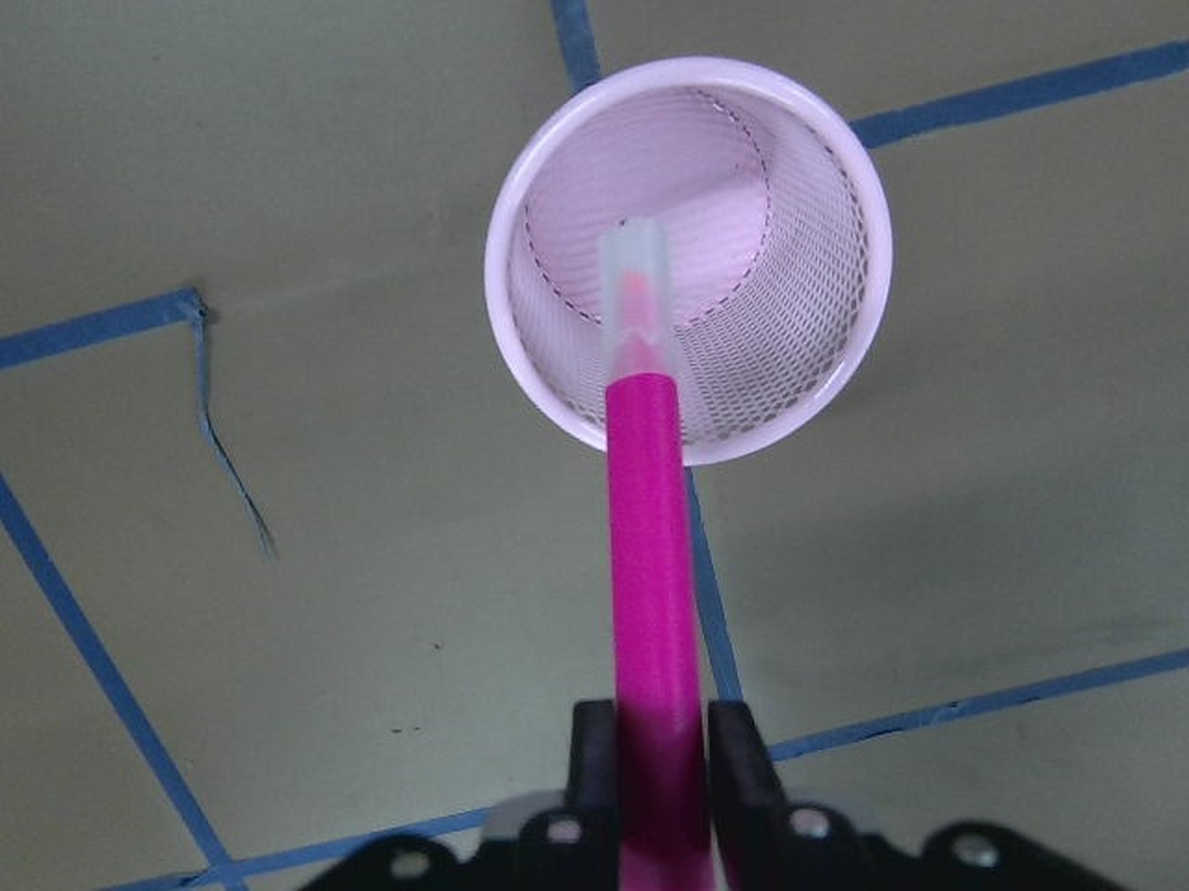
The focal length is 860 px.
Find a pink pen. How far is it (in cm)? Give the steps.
Position in the image: (658, 700)
Endpoints: (612, 556), (690, 554)
Size in the image = √((690 - 612)² + (556 - 554)²) = 78 px
Real size ≈ 1.4 cm
Depth = focal length · real size / size in the image = 860 · 1.4 / 78 = 15.4 cm
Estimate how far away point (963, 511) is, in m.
0.332
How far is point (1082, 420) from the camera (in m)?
0.319
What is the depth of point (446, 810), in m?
0.383
